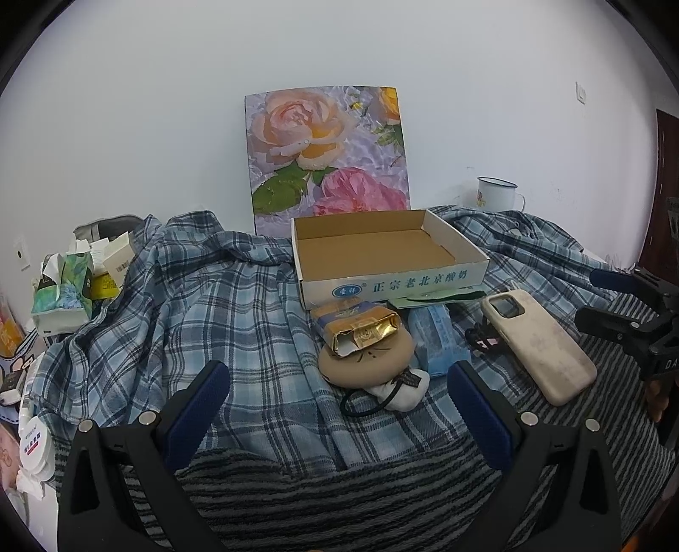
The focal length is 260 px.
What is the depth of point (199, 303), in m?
0.28
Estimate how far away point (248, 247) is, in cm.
36.5
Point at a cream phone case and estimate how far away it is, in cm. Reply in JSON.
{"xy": [552, 355], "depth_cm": 17.0}
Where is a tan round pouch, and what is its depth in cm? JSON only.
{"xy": [376, 364], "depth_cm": 18.4}
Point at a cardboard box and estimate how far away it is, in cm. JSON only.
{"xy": [376, 255], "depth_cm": 37.7}
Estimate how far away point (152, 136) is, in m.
0.37
